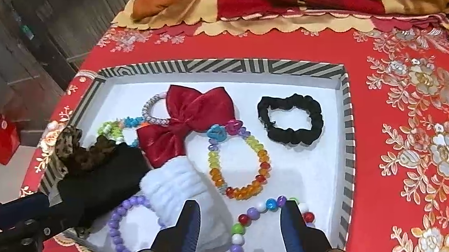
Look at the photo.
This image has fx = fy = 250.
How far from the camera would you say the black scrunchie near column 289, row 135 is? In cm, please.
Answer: 22.4
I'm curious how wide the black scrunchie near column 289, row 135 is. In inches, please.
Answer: 2.4
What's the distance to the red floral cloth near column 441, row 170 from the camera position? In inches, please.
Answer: 7.4
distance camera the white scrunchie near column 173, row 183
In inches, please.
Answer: 7.5
